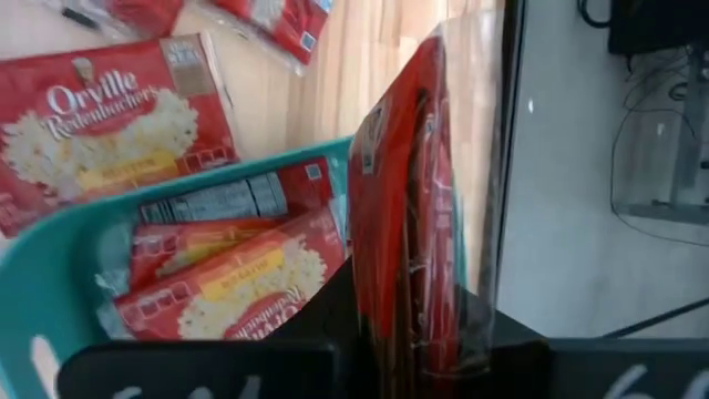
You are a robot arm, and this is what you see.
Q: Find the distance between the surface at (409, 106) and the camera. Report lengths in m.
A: about 0.07 m
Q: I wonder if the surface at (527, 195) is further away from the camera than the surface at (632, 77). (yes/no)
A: no
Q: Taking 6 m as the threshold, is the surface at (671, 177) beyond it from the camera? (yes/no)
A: no
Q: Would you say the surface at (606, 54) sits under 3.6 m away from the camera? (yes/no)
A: yes
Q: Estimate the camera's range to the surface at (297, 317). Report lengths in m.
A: about 0.06 m
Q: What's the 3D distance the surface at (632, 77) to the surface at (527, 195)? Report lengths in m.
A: about 1.20 m
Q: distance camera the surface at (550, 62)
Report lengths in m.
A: about 1.83 m
